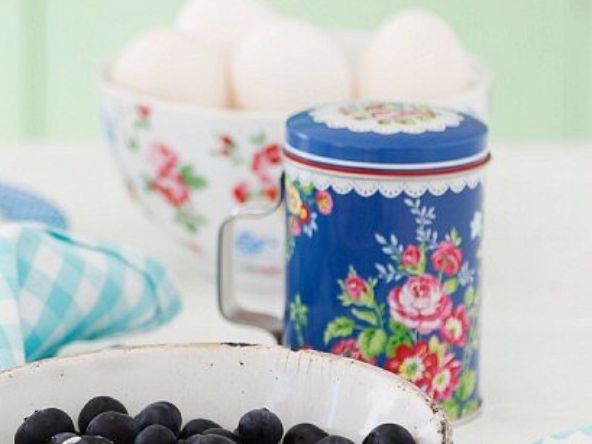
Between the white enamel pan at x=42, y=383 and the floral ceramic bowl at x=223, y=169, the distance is twenty-two centimetres.
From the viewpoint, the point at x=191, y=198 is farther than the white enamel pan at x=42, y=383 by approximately twenty-one centimetres.
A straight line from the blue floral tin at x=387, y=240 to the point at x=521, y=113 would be ninety-nine centimetres long.
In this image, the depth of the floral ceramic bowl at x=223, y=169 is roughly one hundred eight centimetres.
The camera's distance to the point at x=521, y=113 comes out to one hundred ninety-one centimetres.
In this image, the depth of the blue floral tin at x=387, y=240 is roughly ninety-four centimetres.
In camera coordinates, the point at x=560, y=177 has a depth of one hundred twenty-three centimetres.
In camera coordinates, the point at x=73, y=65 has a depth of one hundred ninety-one centimetres.
